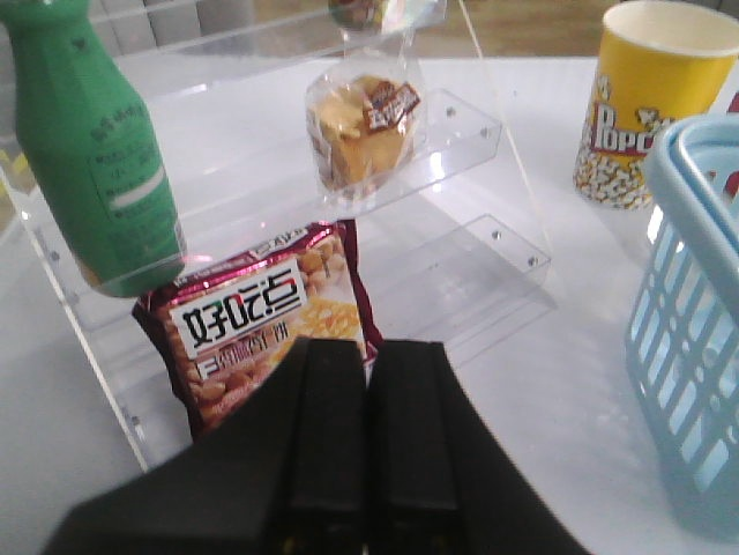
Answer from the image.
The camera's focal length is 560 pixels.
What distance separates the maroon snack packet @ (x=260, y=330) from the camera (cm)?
Approx. 35.1 cm.
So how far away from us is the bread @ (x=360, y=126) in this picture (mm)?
Approx. 392 mm.
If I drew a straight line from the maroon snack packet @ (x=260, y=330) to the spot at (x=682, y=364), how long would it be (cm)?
Approx. 25.9 cm.
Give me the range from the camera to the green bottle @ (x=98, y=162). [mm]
Approx. 289 mm.
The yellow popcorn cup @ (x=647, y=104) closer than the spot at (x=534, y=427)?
No.
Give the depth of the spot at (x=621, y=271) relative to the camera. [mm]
Approx. 520 mm.
